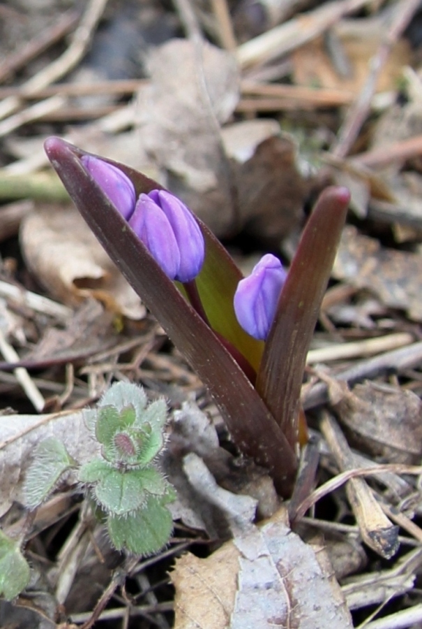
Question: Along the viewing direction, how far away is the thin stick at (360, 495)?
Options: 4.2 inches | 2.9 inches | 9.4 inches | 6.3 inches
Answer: 6.3 inches

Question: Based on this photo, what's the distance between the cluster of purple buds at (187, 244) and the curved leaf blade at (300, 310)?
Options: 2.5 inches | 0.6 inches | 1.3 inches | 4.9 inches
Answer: 0.6 inches

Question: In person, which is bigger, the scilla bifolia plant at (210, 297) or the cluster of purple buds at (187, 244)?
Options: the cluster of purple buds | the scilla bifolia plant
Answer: the scilla bifolia plant

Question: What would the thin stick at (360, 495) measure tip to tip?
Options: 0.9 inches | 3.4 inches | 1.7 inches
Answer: 0.9 inches

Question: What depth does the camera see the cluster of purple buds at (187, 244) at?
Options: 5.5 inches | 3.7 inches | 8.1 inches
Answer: 5.5 inches

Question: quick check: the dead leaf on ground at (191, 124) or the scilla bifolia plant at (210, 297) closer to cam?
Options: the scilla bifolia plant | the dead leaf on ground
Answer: the scilla bifolia plant

